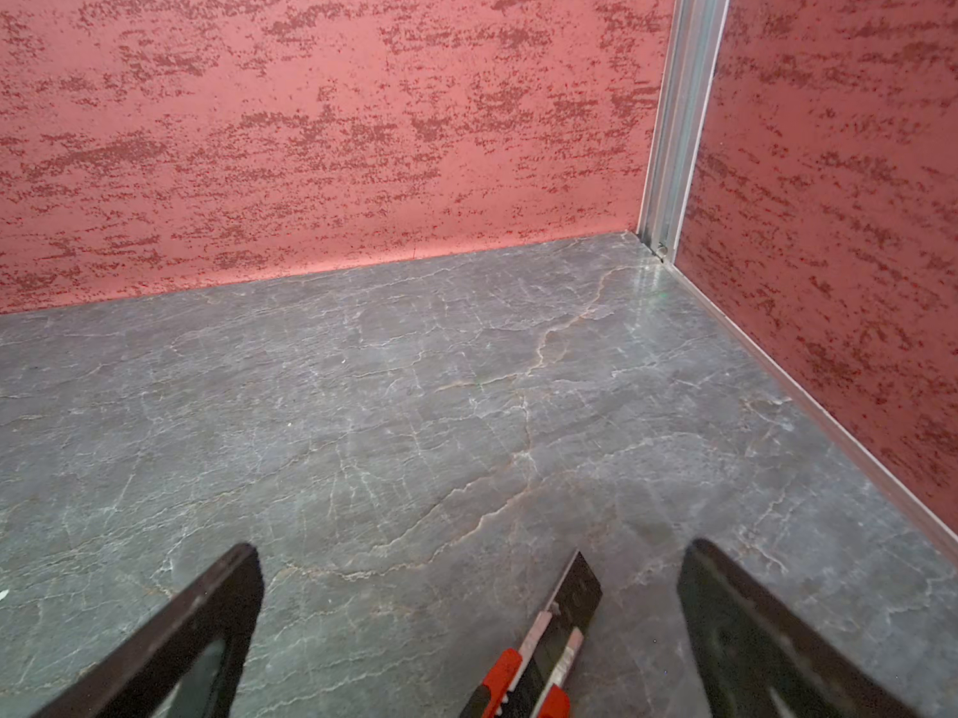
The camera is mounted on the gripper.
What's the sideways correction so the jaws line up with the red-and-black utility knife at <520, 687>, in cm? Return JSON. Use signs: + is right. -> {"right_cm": 2.3}
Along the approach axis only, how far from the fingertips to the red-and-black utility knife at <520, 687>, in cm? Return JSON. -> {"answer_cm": 2.6}
